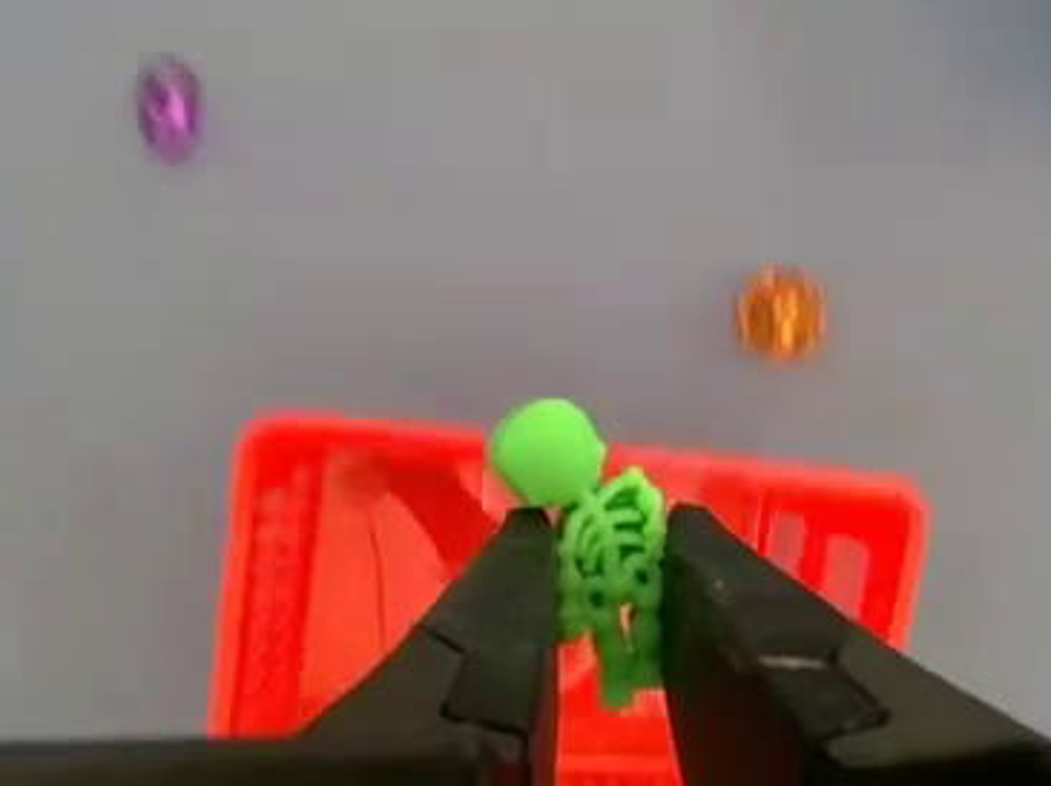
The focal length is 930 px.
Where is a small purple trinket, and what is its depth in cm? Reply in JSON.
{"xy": [167, 93], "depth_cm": 22.5}
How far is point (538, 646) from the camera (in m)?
0.071
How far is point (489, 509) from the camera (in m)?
0.250
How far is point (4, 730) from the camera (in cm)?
23.9
